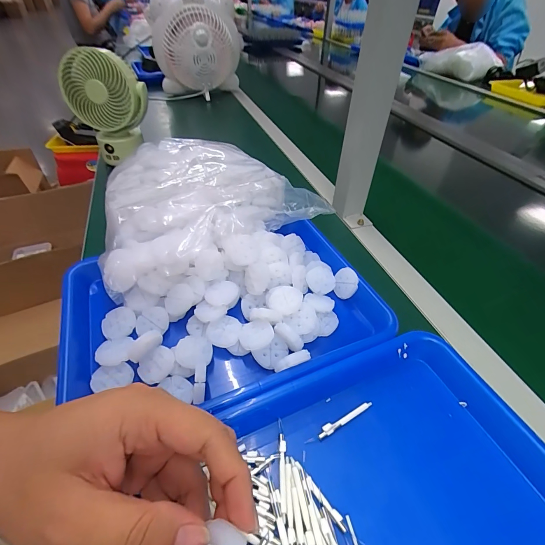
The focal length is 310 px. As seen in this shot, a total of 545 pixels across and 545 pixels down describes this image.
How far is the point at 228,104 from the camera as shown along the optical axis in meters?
0.988

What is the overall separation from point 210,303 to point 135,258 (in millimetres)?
99

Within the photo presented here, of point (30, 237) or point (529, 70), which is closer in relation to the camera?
point (30, 237)

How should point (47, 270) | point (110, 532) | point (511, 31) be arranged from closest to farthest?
point (110, 532) < point (47, 270) < point (511, 31)

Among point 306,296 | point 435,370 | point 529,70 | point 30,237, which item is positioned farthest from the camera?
point 529,70

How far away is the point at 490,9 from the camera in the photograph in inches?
54.87

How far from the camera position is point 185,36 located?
85.4cm

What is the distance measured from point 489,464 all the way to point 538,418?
0.305ft

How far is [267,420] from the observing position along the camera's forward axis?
0.277 meters

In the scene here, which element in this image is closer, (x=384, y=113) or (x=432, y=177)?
(x=384, y=113)

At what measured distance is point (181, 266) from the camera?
35.2 centimetres

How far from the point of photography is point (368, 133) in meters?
0.448

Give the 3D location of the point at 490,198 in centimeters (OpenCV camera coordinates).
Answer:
(149.0, -50.9, 210.7)

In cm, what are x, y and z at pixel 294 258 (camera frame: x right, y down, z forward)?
(2.7, -1.8, 38.6)

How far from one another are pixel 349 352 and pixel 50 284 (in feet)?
2.800

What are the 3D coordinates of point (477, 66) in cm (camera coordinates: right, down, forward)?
(83.3, -83.9, 125.1)

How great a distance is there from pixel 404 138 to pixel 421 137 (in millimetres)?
113

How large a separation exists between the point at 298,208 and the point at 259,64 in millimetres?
1871

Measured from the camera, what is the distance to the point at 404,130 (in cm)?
188.9

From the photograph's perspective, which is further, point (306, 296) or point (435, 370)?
point (306, 296)

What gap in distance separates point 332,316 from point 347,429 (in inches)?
4.70

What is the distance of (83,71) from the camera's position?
1.662 ft

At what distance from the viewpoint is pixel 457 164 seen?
1.995 m
